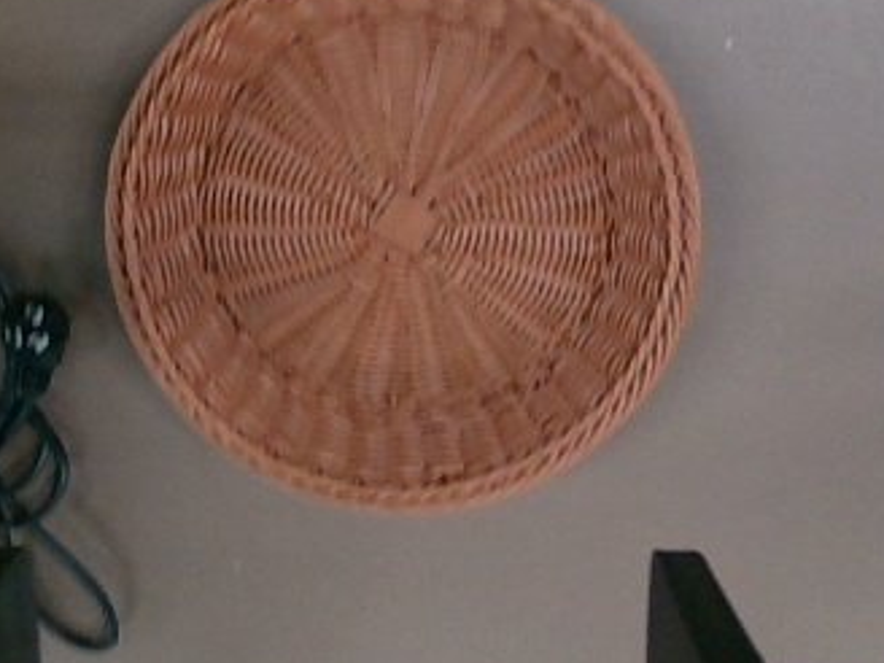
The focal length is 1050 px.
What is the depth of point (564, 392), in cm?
55.4
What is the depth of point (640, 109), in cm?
49.6
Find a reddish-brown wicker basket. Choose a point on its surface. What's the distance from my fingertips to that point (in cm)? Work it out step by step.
Where the fingertips would meet: at (350, 567), depth ~ 16.3 cm
Reddish-brown wicker basket: at (405, 203), depth ~ 55.1 cm
Ahead = object depth - fingertip depth = 55.1 - 16.3 = 38.8 cm
Right of the fingertips ~ 0.0 cm
Down from the fingertips ~ -6.8 cm
Straight-line distance = sqrt(ahead**2 + right**2 + down**2) = sqrt(38.8**2 + 0.0**2 + (-6.8)**2) = 39.4 cm
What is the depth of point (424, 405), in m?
0.578
